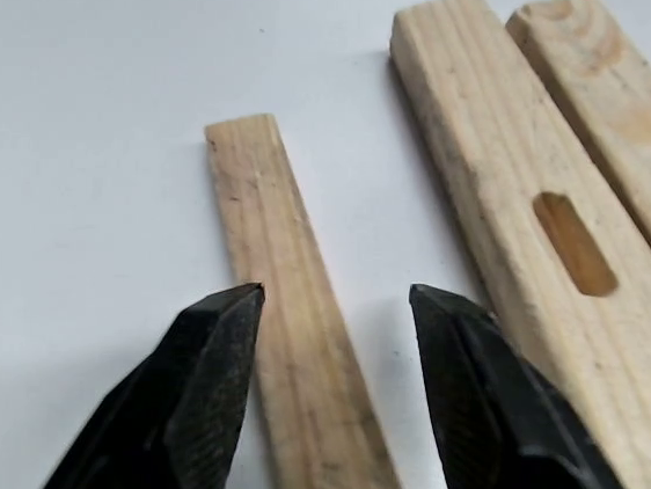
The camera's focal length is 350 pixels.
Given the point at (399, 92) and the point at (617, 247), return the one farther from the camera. the point at (399, 92)
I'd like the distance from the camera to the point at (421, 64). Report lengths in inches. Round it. 5 inches
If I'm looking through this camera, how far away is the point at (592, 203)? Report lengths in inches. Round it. 4 inches
